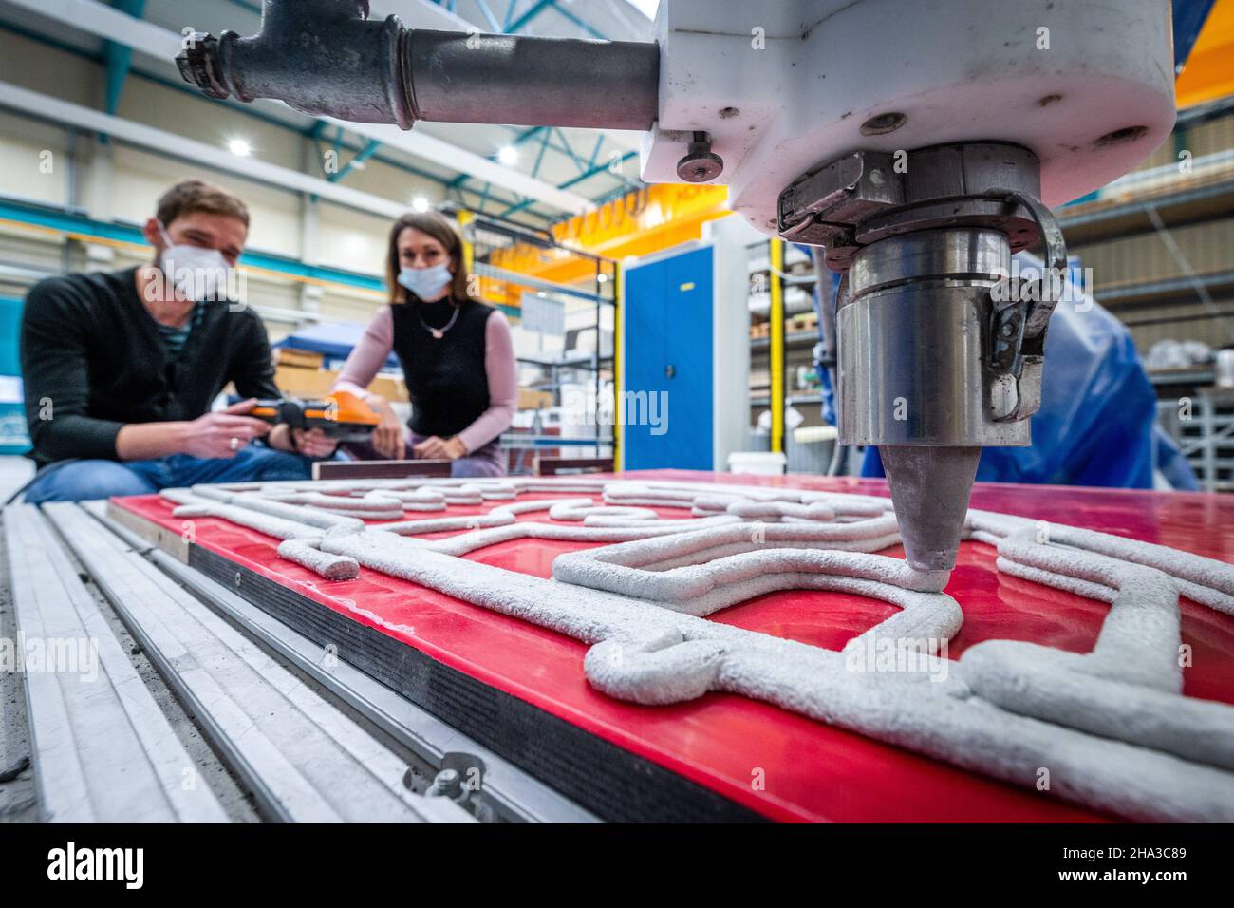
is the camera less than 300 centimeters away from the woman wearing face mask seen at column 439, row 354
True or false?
true

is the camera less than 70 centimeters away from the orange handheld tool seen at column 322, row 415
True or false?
false

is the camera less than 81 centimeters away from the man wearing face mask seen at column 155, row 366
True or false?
false

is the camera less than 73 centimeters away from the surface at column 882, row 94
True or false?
true

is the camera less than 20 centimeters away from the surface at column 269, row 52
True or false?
false

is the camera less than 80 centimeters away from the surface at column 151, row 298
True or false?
false

